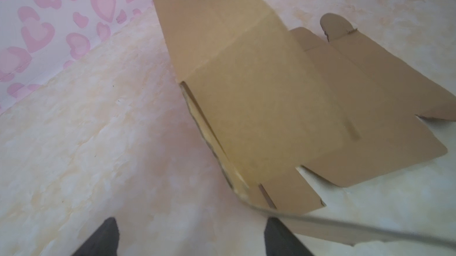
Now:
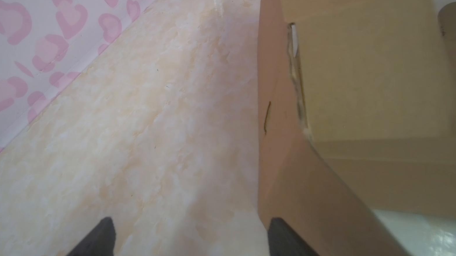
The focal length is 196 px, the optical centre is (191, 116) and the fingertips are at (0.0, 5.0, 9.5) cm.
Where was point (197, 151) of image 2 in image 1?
[133, 159]
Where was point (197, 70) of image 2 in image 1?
[148, 88]
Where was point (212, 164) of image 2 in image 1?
[144, 172]
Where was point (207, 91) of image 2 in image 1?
[153, 107]
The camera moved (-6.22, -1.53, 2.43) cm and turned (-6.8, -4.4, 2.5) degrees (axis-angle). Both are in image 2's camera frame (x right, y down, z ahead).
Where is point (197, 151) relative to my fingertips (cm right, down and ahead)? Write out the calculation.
Match in image 1: (133, 159)
Lens distortion: small
Corrected for the turn = (133, 159) rotated by (6.8, 4.4, -2.5) degrees = (151, 137)
Shift in x = 151 - 197 = -46 px
Pixels from centre = 151 - 191 = -40 px
Depth = (focal length * move right - pixels from centre * move ahead) / shift = (196 * (-6.22) - (-40) * 2.43) / (-46) = (-1219.12 - (-97.2)) / (-46) = -1121.92 / (-46) = 24.4 cm
Right of the camera ~ 0.7 cm
Down from the camera ~ 4.0 cm
Offset = (right, down, depth) - fingertips = (0.7, 4.0, 24.4) - (0.0, 5.0, 9.5) = (0.7, -1.0, 14.9) cm
Would the fingertips close on that exact spot? no
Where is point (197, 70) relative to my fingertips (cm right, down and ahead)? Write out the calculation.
Match in image 1: (148, 88)
Lens distortion: small
Corrected for the turn = (148, 88) rotated by (6.8, 4.4, -2.5) degrees = (161, 66)
Shift in x = 161 - 197 = -36 px
Pixels from centre = 161 - 191 = -30 px
Depth = (focal length * move right - pixels from centre * move ahead) / shift = (196 * (-6.22) - (-30) * 2.43) / (-36) = (-1219.12 - (-72.9)) / (-36) = -1146.22 / (-36) = 31.8 cm
Right of the camera ~ 1.0 cm
Down from the camera ~ -7.0 cm
Offset = (right, down, depth) - fingertips = (1.0, -7.0, 31.8) - (0.0, 5.0, 9.5) = (1.0, -12.0, 22.3) cm
Would the fingertips close on that exact spot? no
